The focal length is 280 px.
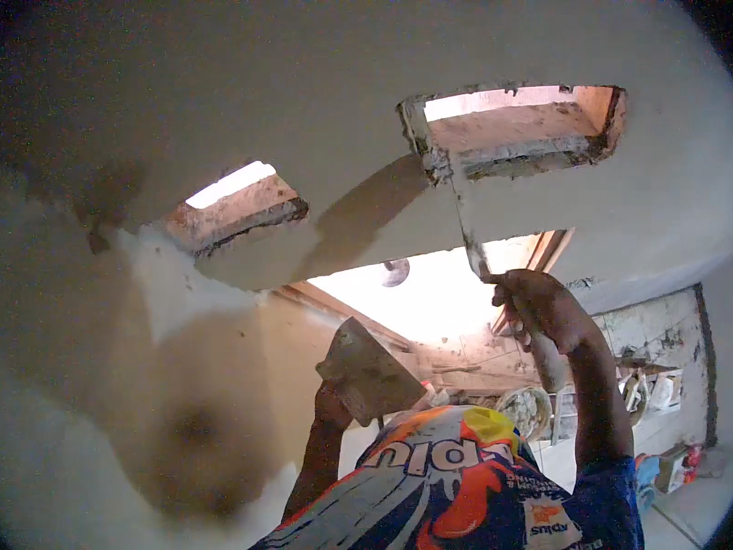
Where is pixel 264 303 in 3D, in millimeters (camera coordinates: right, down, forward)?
(-288, 80, 761)

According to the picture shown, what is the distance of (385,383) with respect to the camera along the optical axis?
0.476 metres

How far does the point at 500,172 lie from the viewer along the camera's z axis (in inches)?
14.92

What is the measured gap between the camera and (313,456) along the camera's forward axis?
0.425 metres

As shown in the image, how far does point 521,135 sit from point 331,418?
22.83 inches

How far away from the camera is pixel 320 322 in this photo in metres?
0.999

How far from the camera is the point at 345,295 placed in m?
2.426

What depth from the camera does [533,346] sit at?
27.1 cm

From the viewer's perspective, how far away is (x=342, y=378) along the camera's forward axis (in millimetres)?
489

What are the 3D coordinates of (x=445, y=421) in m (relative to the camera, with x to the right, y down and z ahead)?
(0.125, 0.225, 0.383)

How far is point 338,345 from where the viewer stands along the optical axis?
1.790ft

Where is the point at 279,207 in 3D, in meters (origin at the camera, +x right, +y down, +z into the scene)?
(-0.149, -0.118, 0.465)

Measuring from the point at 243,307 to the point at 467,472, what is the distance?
2.051 feet

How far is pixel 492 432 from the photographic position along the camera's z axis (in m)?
0.349
